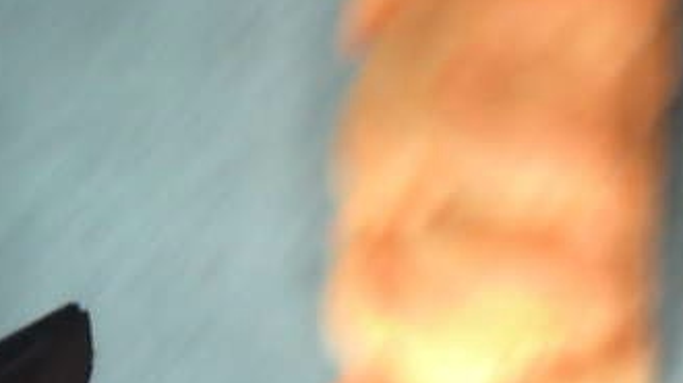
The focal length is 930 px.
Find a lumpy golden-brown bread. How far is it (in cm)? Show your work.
Pixel: (510, 25)
Edges: (336, 227), (655, 246)
Apparent size = √((655 - 336)² + (246 - 227)²) = 320 px
Actual size ≈ 5.3 cm
Distance from the camera = focal length × actual size / apparent size = 930 × 5.3 / 320 = 15.4 cm
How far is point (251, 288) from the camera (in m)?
0.21
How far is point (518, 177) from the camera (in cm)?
14.0
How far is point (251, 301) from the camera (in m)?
0.21
